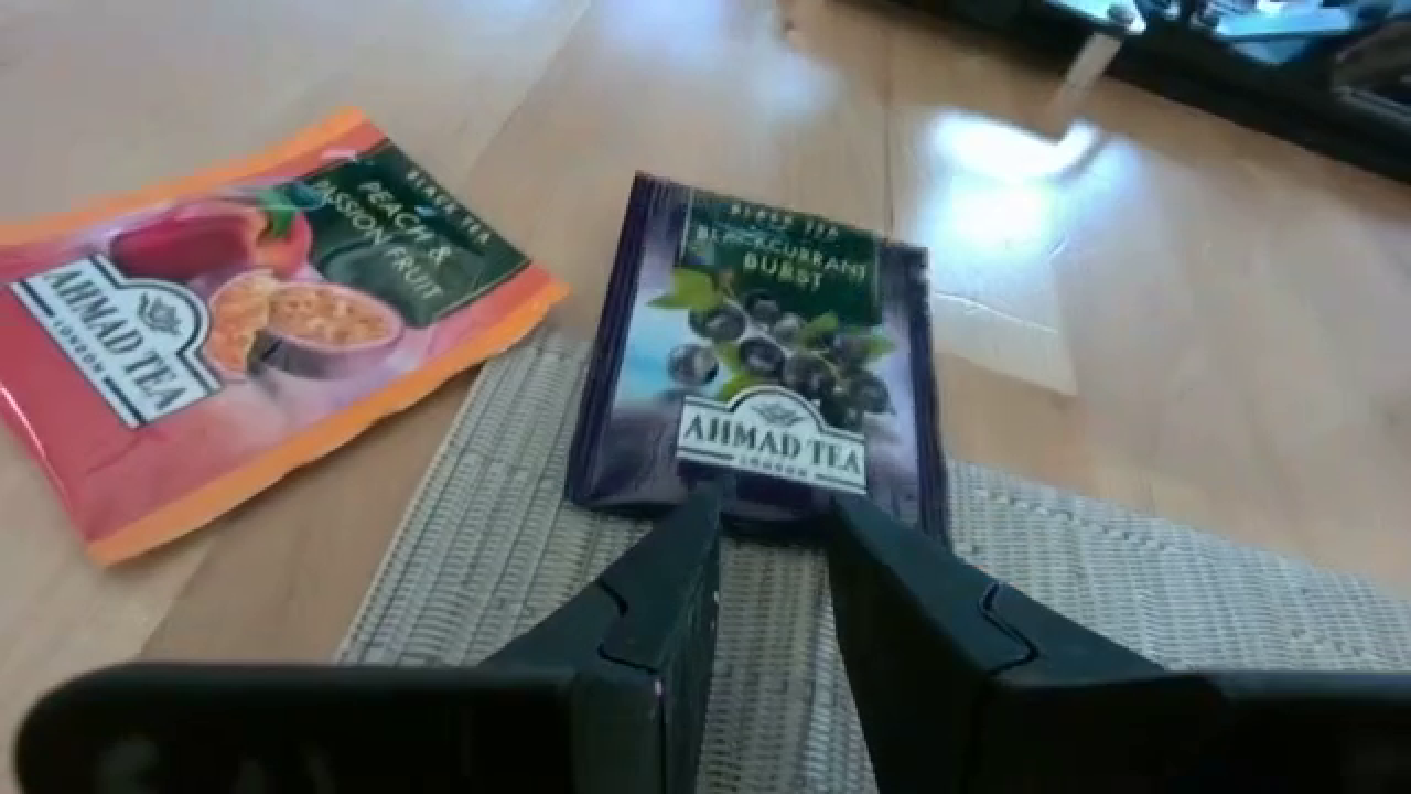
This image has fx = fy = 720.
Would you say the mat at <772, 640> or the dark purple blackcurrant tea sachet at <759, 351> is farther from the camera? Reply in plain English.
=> The dark purple blackcurrant tea sachet is the more distant one.
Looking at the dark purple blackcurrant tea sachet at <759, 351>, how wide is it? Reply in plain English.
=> Approximately 64 mm.
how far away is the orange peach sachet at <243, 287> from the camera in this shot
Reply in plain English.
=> Looks like 118 mm.
